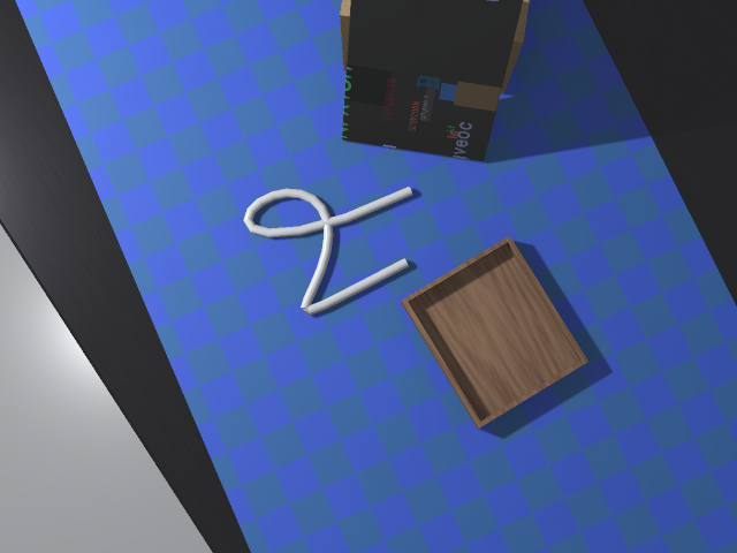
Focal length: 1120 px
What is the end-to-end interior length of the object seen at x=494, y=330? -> Around 8.0 centimeters
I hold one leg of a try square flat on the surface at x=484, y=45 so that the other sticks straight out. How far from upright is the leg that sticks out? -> Around 67°
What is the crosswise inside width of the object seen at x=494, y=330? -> Around 6.8 centimeters
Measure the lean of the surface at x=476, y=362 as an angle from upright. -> Around 90°
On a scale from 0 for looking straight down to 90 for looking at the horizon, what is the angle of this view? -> Around 8°
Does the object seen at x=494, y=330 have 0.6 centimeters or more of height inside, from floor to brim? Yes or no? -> Yes
